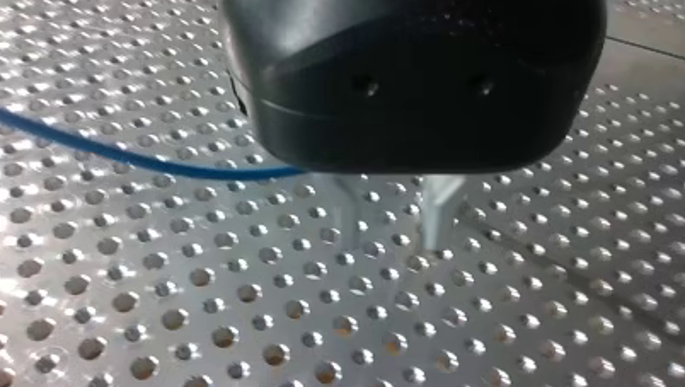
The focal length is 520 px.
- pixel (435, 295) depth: 21 cm
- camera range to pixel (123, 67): 29 cm
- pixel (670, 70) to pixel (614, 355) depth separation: 16 cm
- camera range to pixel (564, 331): 21 cm
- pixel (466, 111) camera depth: 8 cm
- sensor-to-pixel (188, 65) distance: 30 cm
